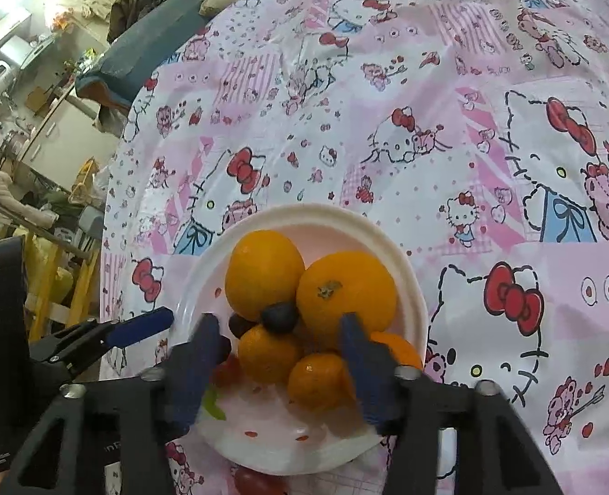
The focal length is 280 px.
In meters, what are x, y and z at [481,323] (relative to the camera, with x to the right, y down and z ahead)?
(0.106, 0.044, 0.141)

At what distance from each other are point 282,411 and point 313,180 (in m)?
0.187

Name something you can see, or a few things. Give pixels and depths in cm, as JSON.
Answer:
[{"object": "white plate", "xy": [410, 291], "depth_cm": 16.1}]

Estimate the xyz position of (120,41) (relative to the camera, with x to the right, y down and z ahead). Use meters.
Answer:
(-0.318, -0.375, 0.327)

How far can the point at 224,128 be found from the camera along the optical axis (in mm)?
336

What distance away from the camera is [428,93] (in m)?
0.217

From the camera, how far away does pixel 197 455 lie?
0.186m

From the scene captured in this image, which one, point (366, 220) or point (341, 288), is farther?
point (366, 220)

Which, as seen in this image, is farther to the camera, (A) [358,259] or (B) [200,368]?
(A) [358,259]

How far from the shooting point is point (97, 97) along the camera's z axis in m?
0.331

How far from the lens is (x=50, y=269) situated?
1.082m

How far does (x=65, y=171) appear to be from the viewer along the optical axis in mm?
1603

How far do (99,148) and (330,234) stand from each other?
260.8cm

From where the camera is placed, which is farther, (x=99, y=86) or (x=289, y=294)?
(x=99, y=86)

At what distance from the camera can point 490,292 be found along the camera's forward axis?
0.143 metres

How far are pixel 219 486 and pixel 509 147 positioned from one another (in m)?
0.354

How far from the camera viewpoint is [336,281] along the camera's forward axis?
153 millimetres

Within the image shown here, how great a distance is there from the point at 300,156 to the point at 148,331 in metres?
0.198
